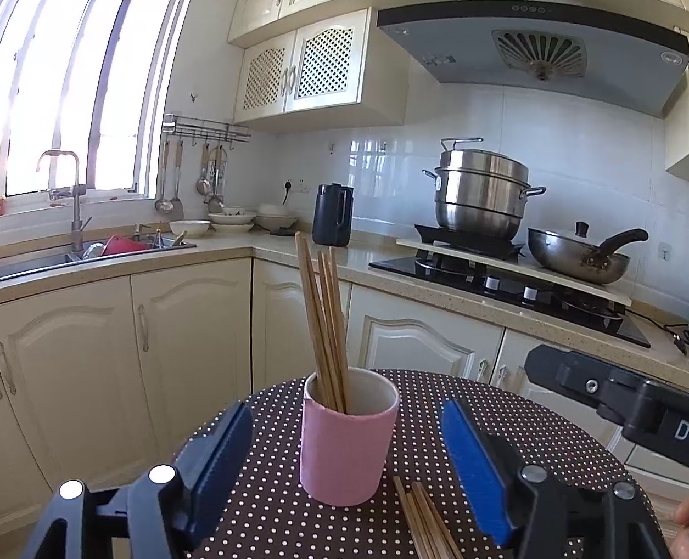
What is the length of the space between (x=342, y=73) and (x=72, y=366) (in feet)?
4.332

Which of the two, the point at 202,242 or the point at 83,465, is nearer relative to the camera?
the point at 83,465

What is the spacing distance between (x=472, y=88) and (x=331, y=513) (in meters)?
1.455

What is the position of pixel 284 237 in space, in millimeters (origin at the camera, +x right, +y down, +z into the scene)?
(-251, -179, 1409)

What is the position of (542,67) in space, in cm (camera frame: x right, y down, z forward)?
(62.3, -70.8, 79.3)

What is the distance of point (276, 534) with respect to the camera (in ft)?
0.720

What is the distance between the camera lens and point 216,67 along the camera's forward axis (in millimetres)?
1370

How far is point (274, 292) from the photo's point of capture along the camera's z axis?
1100mm

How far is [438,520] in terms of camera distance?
0.239 meters

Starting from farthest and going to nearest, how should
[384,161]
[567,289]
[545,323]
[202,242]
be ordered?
[384,161], [202,242], [567,289], [545,323]

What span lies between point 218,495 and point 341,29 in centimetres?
149.7

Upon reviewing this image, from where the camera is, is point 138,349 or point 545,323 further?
point 138,349

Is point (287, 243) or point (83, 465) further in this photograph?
point (287, 243)

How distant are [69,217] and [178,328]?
705 mm

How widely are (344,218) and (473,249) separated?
1.750ft

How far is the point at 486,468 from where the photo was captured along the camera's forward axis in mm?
77

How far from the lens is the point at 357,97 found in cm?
110.7

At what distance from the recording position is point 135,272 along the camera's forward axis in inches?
31.12

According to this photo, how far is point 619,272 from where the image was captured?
669mm

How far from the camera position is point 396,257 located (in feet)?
3.768

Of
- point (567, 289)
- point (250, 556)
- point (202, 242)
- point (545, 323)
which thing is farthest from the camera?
point (202, 242)

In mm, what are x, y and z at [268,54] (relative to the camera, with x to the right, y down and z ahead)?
(-365, -1123, 1365)

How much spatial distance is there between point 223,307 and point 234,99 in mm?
1138
